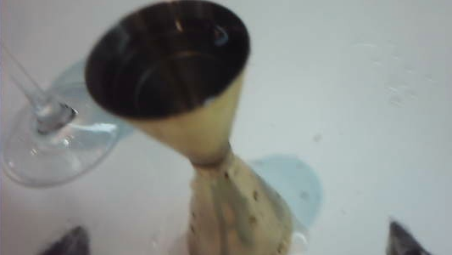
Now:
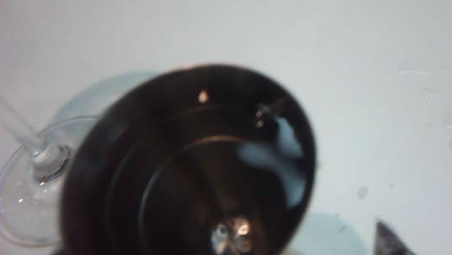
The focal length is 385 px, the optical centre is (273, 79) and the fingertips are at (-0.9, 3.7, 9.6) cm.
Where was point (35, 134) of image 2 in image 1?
[40, 91]
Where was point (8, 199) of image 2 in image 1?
[14, 150]
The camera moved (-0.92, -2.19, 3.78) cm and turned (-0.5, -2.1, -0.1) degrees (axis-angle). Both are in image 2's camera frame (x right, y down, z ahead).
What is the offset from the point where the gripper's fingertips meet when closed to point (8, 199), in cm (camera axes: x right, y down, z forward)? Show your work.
In image 1: (14, 150)
Lens distortion: small
Corrected for the turn = (14, 150) rotated by (0.5, 2.1, 0.1) degrees = (34, 144)
Parallax in y = 144 − 199 = -55 px
Pixels from centre = 144 − 79 = 65 px
Depth = (focal length × move down − pixels from centre × move ahead) ÷ parallax = (385 × (-2.19) − 65 × 3.78) ÷ (-55) = (-843.15 − 245.7) ÷ (-55) = -1088.85 ÷ (-55) = 19.8 cm
Right of the camera = (x − centre x) × depth ÷ focal length = (8 − 273) × 19.8 ÷ 385 = -13.6 cm
Down from the camera = (y − centre y) × depth ÷ focal length = (199 − 79) × 19.8 ÷ 385 = 6.2 cm
Offset = (right, down, depth) − fingertips = (-13.6, 6.2, 19.8) − (-0.9, 3.7, 9.6) = (-12.7, 2.5, 10.2) cm
Would closing now pinch that exact spot? no
